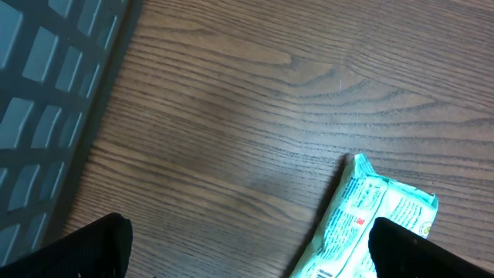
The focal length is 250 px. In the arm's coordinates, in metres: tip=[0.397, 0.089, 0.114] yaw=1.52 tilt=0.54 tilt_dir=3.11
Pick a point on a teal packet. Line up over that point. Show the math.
Teal packet: at (371, 197)
Where the gripper would land: (248, 191)
Error right in the picture ≈ 0.091 m
Error up in the picture ≈ 0.000 m
Picture right, in the arm's axes = (cos(yaw), sin(yaw)) = (cos(1.52), sin(1.52)) = (0.051, 0.999)
Picture up, in the arm's axes = (-sin(yaw), cos(yaw)) = (-0.999, 0.051)
Move = error right * picture right + error up * picture up = 0.091 * (0.051, 0.999) + 0.000 * (-0.999, 0.051) = (0.005, 0.091) m
New position = tip + move = (0.397, 0.089) + (0.005, 0.091) = (0.402, 0.180) m
Length of the move = sqrt(0.005^2 + 0.091^2) = 0.091 m
Lined up before the move (within 0.02 m)? 0.091 >= 0.02, so no
